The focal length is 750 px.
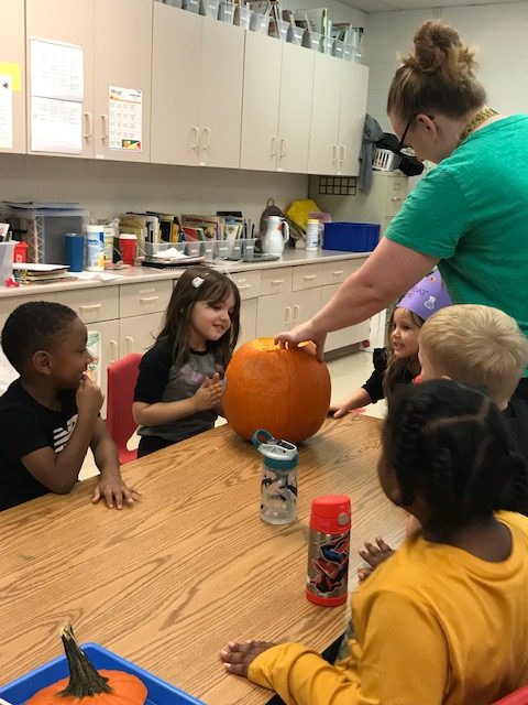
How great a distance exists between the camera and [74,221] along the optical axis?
4098mm

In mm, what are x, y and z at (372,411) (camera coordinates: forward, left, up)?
(4492, -649, -353)

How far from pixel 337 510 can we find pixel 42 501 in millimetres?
666

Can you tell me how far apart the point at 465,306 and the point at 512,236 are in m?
0.24

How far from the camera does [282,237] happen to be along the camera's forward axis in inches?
218

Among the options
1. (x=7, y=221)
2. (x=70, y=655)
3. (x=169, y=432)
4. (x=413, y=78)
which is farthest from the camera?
(x=7, y=221)

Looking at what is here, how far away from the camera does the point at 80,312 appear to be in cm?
372

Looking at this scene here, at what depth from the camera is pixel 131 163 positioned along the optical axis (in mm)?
4730

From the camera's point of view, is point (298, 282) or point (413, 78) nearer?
point (413, 78)

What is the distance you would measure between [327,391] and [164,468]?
1.62 ft

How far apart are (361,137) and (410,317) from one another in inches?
172

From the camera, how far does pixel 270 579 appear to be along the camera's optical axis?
4.32 feet

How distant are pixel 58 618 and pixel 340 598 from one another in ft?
1.50

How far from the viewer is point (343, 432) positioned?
2.13 metres

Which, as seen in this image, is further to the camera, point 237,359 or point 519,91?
point 519,91

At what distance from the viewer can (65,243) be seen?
13.2ft

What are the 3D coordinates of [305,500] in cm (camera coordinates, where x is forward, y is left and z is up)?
(165, -9, -33)

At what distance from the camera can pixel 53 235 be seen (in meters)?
3.99

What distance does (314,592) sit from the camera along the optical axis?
126 cm

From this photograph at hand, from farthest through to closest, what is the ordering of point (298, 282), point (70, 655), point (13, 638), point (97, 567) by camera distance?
point (298, 282) > point (97, 567) > point (13, 638) > point (70, 655)

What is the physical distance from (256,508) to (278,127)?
13.7 ft

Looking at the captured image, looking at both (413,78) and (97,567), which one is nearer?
(97,567)

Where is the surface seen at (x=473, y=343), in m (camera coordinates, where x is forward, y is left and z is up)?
(1.49, -0.42, 0.02)
